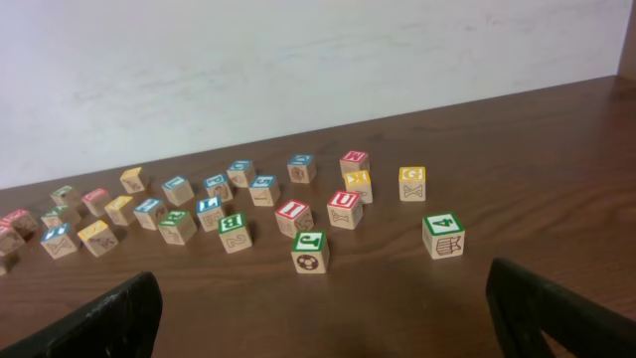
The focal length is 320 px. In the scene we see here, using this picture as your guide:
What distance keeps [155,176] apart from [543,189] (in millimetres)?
586

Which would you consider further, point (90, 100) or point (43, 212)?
point (90, 100)

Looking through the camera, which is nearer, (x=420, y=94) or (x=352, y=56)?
(x=352, y=56)

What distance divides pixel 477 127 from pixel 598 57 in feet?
0.953

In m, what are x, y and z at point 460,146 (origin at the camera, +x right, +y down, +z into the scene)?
(0.215, -0.045, 0.473)

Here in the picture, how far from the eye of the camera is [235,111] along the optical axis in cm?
60.0

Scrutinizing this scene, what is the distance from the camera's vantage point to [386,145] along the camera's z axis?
51.9cm

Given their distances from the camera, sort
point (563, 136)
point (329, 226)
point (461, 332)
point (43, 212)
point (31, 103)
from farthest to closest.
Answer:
point (31, 103) > point (43, 212) > point (563, 136) > point (329, 226) > point (461, 332)

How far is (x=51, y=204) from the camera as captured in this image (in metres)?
0.562

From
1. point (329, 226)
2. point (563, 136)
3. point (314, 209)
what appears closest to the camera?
point (329, 226)

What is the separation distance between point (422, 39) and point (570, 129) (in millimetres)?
264

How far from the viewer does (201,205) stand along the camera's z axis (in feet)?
1.340

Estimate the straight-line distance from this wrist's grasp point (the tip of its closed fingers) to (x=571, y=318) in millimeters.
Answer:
60

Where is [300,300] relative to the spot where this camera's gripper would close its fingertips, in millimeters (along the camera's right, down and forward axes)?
(-13, 79, 201)

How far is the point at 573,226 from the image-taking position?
310 millimetres

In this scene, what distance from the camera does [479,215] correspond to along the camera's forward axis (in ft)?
1.134

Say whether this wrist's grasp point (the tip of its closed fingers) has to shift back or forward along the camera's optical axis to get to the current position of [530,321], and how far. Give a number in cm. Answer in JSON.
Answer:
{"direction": "back", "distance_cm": 1.7}

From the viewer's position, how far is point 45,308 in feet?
1.141

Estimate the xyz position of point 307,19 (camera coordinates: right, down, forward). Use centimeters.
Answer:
(-1.2, -25.9, 52.7)

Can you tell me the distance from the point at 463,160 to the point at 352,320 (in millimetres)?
282

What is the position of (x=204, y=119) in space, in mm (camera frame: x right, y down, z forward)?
(-208, -108, 606)

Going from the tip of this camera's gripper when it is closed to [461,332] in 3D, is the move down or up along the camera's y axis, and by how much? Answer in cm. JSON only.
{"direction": "down", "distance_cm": 8.4}

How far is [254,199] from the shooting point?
1.423ft

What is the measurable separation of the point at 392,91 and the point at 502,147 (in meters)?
0.220

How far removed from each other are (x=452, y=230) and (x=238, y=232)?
0.221 meters

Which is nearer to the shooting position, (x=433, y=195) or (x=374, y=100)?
(x=433, y=195)

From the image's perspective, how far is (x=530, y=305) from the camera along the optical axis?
0.248 ft
